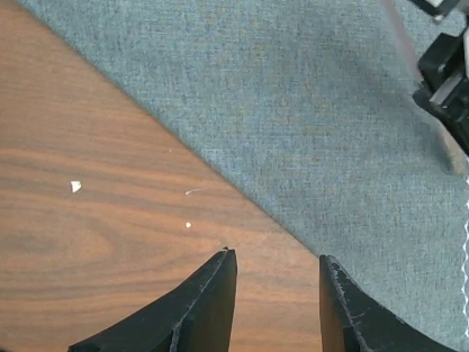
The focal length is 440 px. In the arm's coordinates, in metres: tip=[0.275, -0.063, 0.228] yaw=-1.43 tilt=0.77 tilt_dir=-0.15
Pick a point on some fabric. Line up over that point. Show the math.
Fabric: at (240, 25)
Spot straight below the gripper: (216, 191)
Error right in the picture ≈ 0.019 m
Error up in the picture ≈ 0.129 m
Picture right, in the arm's axes = (cos(yaw), sin(yaw)) = (cos(-1.43), sin(-1.43)) = (0.140, -0.990)
Picture up, in the arm's axes = (-sin(yaw), cos(yaw)) = (0.990, 0.140)
Move = error right · picture right + error up · picture up = 0.019 · (0.140, -0.990) + 0.129 · (0.990, 0.140) = (0.130, -0.001) m
Goal = tip + move = (0.275, -0.063) + (0.130, -0.001) = (0.405, -0.064) m
Length of the move = √(0.130² + (-0.001)²) = 0.130 m
Lined up before the move (within 0.02 m)? 0.130 ≥ 0.02, so no
